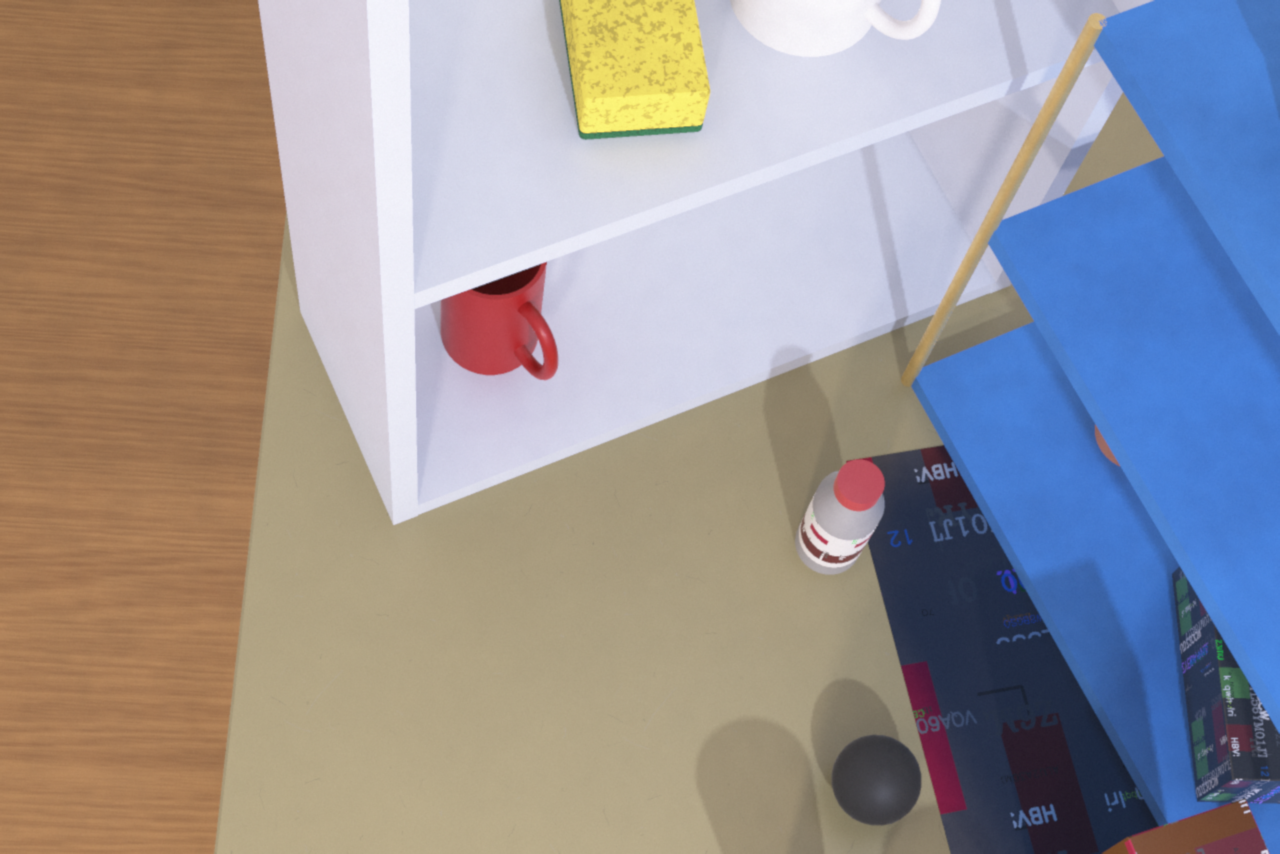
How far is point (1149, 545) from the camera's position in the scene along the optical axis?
1.347m

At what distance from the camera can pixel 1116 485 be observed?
4.469 ft

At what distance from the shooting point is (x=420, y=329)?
4.447ft

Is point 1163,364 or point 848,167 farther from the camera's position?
point 848,167

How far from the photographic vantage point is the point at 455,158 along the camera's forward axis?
105.9cm

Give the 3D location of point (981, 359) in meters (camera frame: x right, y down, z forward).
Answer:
(0.240, -0.047, 1.391)

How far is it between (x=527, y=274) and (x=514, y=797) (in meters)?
0.344

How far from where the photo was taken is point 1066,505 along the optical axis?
1.352 m

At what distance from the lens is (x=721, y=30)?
110.8cm

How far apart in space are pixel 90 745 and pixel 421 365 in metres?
1.029

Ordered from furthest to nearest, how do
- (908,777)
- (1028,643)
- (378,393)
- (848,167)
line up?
1. (848,167)
2. (1028,643)
3. (908,777)
4. (378,393)

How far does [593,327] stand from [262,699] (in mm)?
337

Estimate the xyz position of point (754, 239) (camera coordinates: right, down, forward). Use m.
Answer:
(0.081, -0.133, 1.409)

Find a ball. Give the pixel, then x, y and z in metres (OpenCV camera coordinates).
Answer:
(876, 780), at (0.146, 0.218, 1.222)

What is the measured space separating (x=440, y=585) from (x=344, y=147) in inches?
16.72

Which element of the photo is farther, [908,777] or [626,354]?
[626,354]

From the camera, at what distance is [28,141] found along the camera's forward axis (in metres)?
2.467

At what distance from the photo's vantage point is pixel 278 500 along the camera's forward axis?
1316 mm
